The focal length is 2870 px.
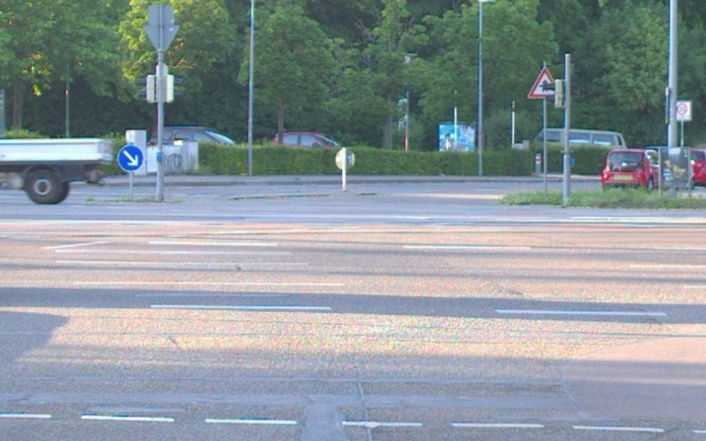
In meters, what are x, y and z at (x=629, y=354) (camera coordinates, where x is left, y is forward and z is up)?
(-2.04, 21.15, -0.98)

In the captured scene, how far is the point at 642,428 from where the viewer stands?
16328 millimetres

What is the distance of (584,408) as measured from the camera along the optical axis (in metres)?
17.1

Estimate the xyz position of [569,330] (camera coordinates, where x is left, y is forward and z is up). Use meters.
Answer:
(-1.78, 23.56, -0.90)

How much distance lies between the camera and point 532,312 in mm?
25248

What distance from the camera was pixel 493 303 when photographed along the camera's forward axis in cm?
2615

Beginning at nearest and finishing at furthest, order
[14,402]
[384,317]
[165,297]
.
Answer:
[14,402]
[384,317]
[165,297]

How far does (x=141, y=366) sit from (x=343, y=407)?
2.90m

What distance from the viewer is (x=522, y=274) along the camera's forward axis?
98.0 ft

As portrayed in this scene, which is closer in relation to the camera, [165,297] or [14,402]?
[14,402]

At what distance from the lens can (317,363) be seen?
19799 mm

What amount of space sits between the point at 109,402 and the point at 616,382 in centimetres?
390

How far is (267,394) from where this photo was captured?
1750 cm

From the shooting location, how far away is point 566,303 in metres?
26.3

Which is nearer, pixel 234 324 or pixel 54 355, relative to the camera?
pixel 54 355

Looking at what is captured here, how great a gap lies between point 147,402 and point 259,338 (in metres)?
5.20

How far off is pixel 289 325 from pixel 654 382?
5.03 metres

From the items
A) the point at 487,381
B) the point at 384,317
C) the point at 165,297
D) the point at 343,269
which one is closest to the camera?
the point at 487,381

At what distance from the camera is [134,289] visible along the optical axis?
1070 inches

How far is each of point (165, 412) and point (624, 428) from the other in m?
2.62

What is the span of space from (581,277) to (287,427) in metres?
13.8

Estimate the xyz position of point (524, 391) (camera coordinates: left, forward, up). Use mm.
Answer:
(-1086, 18225, -1078)

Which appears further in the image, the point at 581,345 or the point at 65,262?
the point at 65,262
